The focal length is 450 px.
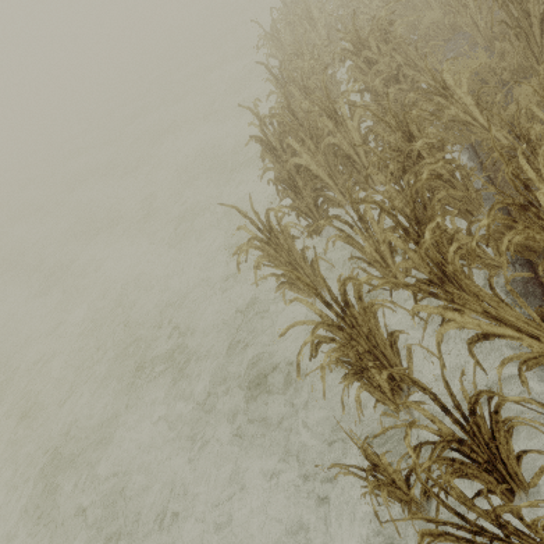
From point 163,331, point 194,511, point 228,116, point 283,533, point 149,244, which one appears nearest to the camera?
point 283,533

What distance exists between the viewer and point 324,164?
6.10m

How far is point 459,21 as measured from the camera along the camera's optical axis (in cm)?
661

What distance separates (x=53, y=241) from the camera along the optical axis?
1650cm

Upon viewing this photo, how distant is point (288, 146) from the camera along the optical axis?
21.5 feet

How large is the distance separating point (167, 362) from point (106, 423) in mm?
1291

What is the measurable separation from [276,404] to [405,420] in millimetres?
1688

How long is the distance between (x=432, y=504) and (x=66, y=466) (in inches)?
219

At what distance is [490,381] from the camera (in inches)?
153

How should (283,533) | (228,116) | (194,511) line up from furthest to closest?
(228,116) → (194,511) → (283,533)

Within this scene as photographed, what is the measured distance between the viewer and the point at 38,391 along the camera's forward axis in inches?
356

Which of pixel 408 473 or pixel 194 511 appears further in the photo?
pixel 194 511

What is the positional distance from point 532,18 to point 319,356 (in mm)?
4299

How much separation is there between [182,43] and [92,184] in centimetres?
1957

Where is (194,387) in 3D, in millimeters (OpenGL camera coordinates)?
(-1082, -1597, -6252)

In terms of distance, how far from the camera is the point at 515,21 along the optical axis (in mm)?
4728

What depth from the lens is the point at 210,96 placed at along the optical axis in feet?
56.5

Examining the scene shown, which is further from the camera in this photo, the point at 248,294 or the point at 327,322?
the point at 248,294

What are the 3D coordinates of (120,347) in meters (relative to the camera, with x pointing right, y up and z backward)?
(-2.79, -1.37, -8.28)

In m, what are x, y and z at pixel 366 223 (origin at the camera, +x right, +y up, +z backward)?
(0.98, 0.51, -4.59)

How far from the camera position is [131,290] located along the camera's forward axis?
380 inches

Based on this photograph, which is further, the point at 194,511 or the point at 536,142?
the point at 194,511

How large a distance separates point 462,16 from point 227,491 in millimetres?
7204
